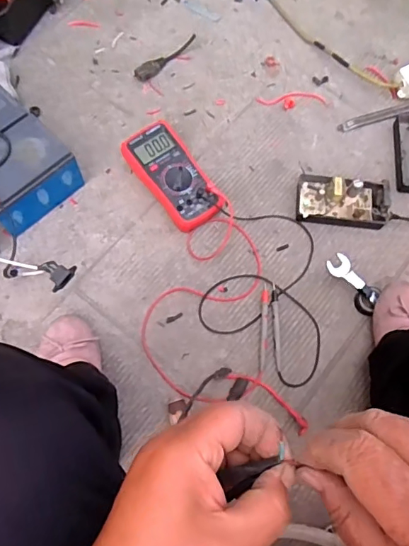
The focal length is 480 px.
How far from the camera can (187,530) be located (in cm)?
20.4

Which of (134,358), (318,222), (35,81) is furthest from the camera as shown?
(35,81)

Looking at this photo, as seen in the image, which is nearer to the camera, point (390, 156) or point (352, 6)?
point (390, 156)

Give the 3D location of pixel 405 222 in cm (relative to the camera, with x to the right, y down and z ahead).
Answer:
(34.5, -8.6, 81.6)

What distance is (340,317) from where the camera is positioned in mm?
760

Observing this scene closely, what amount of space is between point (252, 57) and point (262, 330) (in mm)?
542

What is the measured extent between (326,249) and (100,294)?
0.379 metres

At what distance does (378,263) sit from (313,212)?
138 millimetres

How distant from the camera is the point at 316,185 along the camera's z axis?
82.1cm

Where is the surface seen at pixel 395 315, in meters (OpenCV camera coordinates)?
(0.283, 0.063, 0.701)

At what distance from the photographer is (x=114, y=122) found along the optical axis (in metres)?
0.879

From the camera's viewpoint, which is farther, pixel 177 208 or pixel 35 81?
pixel 35 81

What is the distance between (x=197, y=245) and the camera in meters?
0.795

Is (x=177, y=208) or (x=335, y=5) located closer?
(x=177, y=208)

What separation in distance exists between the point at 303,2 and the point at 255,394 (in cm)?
79.0

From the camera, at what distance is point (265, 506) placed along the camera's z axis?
0.220 m

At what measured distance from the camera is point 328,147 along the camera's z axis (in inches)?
34.10

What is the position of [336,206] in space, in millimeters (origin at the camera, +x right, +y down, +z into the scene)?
(222, -112, 805)

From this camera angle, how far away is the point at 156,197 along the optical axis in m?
0.796

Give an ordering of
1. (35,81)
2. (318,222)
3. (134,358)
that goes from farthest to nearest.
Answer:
(35,81), (318,222), (134,358)

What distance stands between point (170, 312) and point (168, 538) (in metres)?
0.556

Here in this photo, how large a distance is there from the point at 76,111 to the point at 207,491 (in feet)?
2.664

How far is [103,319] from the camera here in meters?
0.743
